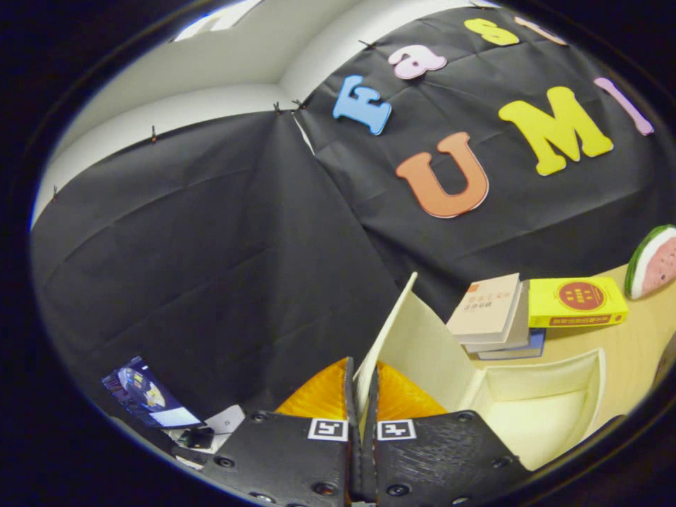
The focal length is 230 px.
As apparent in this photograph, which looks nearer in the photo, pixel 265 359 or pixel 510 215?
pixel 510 215

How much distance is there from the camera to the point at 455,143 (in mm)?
635

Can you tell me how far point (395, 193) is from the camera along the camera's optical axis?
88.3 centimetres

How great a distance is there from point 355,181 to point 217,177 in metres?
0.605

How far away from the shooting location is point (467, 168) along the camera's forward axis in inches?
25.48

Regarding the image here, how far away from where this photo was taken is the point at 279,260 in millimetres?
855

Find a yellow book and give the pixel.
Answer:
[577,301]

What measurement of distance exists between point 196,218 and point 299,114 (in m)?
0.859

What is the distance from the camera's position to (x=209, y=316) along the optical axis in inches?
27.64

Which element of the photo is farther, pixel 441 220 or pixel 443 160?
pixel 441 220

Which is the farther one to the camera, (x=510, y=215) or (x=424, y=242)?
(x=424, y=242)

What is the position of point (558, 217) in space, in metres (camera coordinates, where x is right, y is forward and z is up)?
(0.710, 0.461, 0.145)

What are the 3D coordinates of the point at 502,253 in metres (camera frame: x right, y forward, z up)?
(0.582, 0.656, 0.004)

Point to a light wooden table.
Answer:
(644,345)

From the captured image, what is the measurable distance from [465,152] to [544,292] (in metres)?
0.588

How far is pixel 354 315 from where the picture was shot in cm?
89.2

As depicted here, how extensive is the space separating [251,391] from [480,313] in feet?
2.925

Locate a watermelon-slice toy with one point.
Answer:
(657, 259)

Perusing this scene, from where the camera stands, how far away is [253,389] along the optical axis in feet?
2.317

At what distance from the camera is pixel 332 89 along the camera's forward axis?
33.53 inches

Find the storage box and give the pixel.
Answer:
[546, 384]

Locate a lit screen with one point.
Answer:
(144, 398)
